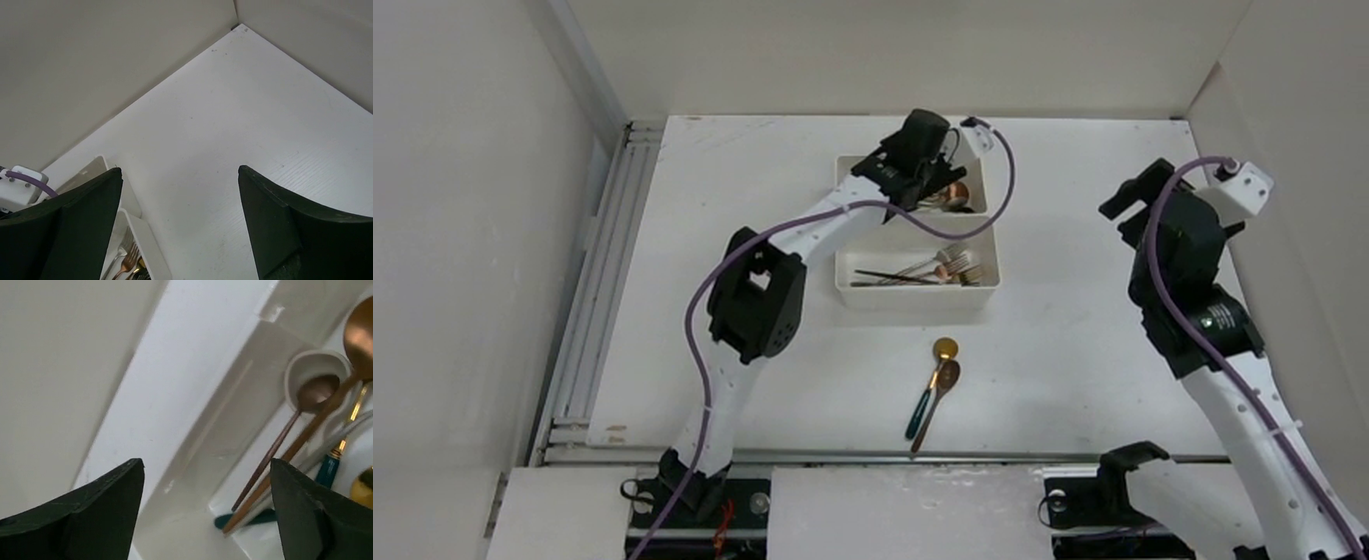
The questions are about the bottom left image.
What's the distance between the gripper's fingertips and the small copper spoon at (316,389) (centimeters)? 10.2 cm
